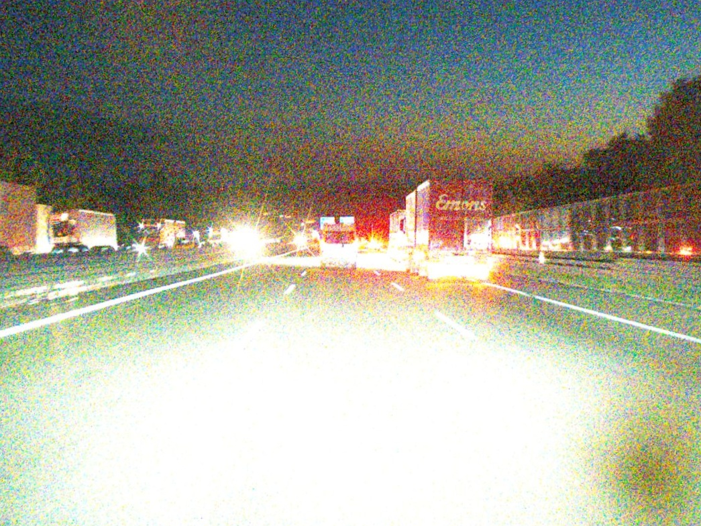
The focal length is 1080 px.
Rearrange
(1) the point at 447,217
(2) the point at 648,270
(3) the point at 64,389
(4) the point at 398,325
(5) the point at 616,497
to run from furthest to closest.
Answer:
(1) the point at 447,217
(2) the point at 648,270
(4) the point at 398,325
(3) the point at 64,389
(5) the point at 616,497

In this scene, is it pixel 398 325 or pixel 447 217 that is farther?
pixel 447 217

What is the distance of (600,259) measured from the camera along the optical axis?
46.7m

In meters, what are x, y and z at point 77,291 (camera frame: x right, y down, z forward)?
(-7.44, 0.73, 29.70)

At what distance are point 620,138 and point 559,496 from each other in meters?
53.4

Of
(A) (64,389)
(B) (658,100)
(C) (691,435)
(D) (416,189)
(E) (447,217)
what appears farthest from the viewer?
(B) (658,100)

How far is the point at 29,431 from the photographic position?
29.1ft

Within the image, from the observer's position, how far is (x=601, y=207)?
49.2m

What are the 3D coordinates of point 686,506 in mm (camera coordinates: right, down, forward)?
(2023, 1398, 6509)

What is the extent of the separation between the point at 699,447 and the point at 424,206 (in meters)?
38.0

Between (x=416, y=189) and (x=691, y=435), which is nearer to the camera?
(x=691, y=435)

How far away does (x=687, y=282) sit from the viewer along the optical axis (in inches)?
1203

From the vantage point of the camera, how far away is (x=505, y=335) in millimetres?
18905

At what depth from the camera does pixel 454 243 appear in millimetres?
42200

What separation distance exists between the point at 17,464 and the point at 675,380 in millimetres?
8087

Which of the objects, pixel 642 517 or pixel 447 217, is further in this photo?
pixel 447 217

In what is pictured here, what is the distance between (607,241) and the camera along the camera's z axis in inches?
1809

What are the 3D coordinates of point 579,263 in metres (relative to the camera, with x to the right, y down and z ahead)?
(9.63, 0.01, 45.43)

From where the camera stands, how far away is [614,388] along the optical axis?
12.0 m

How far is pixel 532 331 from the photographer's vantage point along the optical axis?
1965 cm

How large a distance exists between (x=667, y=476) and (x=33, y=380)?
721cm

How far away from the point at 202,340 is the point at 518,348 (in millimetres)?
4912

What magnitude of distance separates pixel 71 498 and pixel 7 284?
16.9 metres
